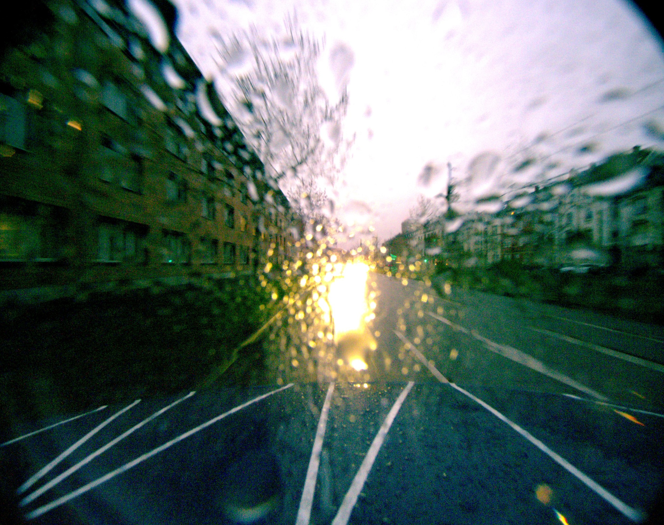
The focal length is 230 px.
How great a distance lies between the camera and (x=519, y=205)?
54412 millimetres

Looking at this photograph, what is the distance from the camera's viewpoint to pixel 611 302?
839 cm

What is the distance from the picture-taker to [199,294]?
10931 millimetres

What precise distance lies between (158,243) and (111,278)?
3.31 m

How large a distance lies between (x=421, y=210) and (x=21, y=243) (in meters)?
24.0

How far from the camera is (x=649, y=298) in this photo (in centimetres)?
973

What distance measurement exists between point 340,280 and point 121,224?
1631 cm

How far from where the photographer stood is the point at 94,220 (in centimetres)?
947

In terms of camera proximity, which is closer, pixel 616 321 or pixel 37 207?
pixel 616 321

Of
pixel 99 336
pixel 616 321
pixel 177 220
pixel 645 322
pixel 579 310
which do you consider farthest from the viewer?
pixel 177 220

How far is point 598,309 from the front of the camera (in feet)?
22.3

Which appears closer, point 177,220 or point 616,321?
point 616,321

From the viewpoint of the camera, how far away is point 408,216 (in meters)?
22.5

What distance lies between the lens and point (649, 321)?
18.3 ft

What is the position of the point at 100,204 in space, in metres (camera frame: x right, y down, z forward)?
(-9.66, -2.49, 9.66)

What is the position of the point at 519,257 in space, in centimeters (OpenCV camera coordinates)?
(4049, -162, 5076)

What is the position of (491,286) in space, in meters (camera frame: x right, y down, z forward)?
(9.36, 1.26, 13.81)

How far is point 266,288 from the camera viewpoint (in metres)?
13.9

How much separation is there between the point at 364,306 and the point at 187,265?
41.2 feet

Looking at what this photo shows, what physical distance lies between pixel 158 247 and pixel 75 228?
13.8 feet

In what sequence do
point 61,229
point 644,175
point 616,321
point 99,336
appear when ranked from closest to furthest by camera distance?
point 99,336, point 616,321, point 61,229, point 644,175

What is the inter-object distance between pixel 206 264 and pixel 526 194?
68.6 metres

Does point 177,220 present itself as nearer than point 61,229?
No
